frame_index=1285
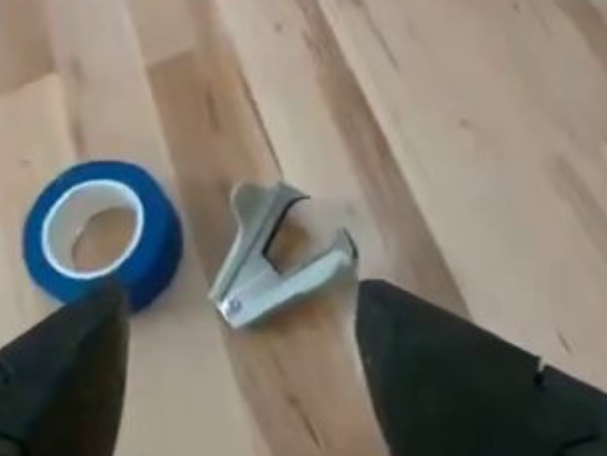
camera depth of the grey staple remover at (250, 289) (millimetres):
245
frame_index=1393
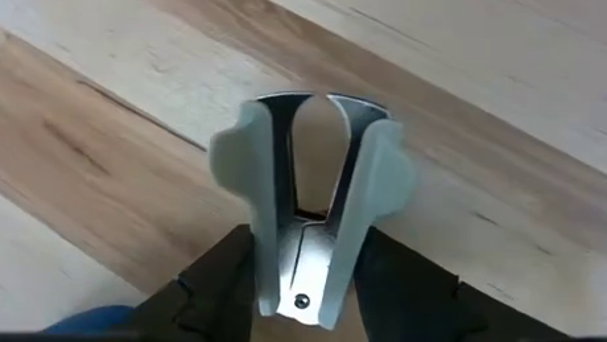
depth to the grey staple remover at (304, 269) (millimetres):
104
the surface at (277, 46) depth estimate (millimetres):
117
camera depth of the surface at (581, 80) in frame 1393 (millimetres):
108
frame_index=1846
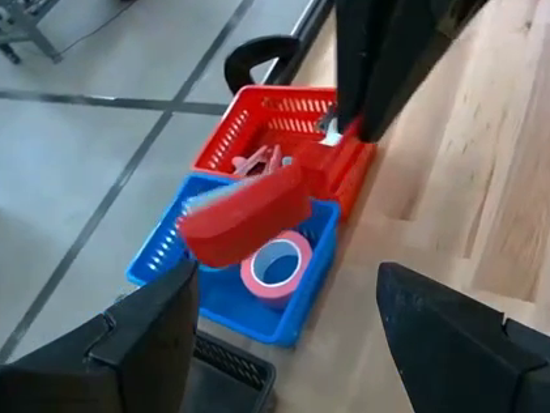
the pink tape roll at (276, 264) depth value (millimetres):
363
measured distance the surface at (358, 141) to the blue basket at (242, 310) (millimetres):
249
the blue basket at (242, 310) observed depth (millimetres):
349
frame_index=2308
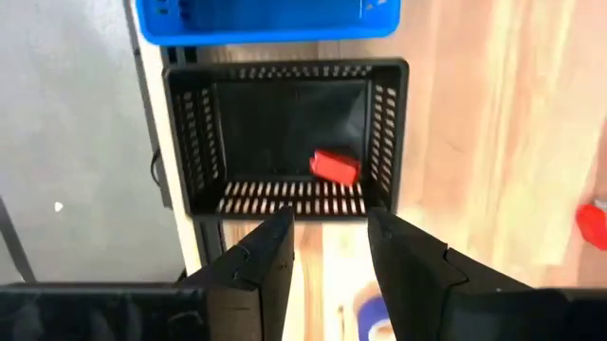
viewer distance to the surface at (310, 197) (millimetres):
245
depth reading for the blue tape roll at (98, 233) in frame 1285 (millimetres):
273
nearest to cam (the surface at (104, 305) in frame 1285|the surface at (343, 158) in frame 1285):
surface at (104, 305) in frame 1285
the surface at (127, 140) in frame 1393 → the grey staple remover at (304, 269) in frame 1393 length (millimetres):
63
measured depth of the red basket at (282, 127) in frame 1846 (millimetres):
452
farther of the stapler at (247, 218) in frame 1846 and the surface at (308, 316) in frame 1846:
surface at (308, 316) in frame 1846
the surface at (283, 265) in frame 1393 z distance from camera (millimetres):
105
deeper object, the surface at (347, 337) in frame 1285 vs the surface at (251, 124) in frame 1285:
surface at (251, 124) in frame 1285
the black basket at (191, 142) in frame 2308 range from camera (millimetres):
224
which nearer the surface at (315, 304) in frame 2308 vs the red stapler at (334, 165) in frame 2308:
red stapler at (334, 165) in frame 2308
